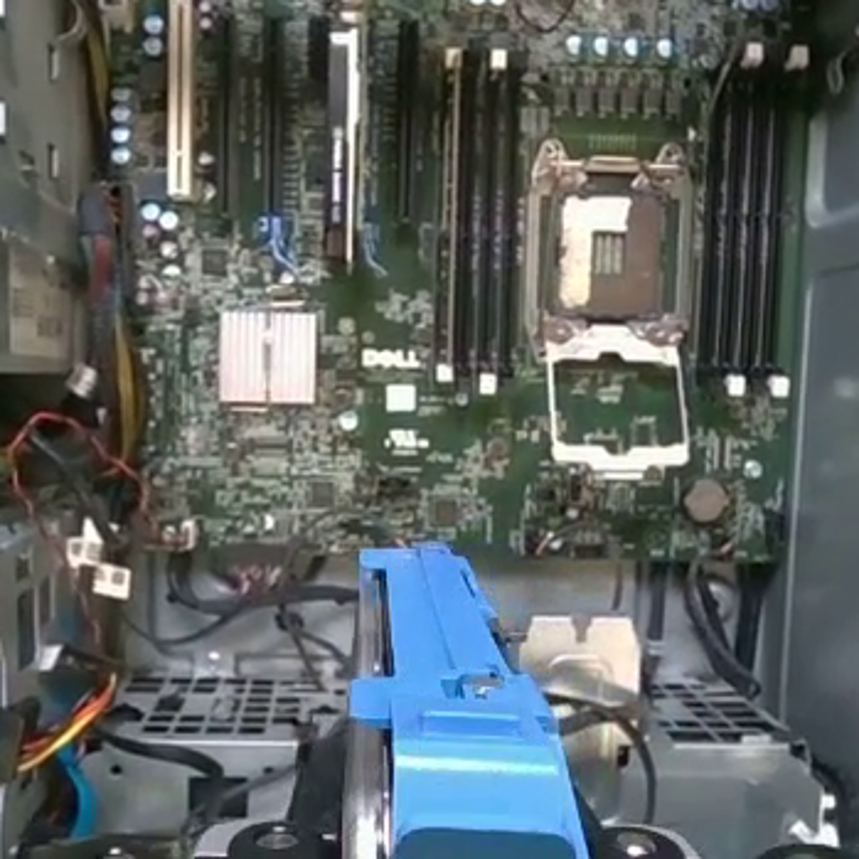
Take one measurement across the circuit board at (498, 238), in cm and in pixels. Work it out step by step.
Real size ≈ 26.8 cm
Opposite edges: (136, 247), (710, 234)
Size in pixels = √((710 − 136)² + (247 − 234)²) = 574 px
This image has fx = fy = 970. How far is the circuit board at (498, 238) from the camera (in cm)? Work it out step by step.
Distance = focal length × real size / size in pixels = 970 × 26.8 / 574 = 45.3 cm
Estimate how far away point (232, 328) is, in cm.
44.3
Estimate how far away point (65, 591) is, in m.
0.402
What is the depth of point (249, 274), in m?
0.447
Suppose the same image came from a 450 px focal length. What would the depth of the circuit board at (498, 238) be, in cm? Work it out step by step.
Distance = focal length × real size / size in pixels = 450 × 26.8 / 574 = 21.0 cm
